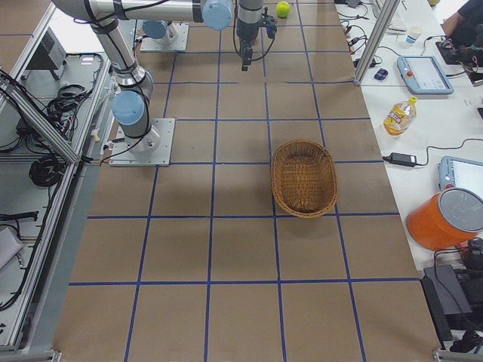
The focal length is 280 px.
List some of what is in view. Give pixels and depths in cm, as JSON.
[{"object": "white paper cup", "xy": [416, 32], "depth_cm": 163.9}, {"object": "dark blue checked pouch", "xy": [382, 73], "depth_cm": 152.4}, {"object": "aluminium frame post", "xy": [386, 17], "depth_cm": 110.7}, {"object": "black power adapter", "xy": [402, 159], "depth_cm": 125.4}, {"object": "orange juice bottle", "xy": [401, 116], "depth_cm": 126.1}, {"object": "orange bucket grey lid", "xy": [449, 218], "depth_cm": 91.7}]
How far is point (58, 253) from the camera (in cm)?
180.7
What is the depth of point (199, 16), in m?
0.72
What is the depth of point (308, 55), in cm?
151.8
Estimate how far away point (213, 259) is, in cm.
98.3
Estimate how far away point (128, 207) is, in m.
1.08
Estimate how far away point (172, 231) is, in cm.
103.4
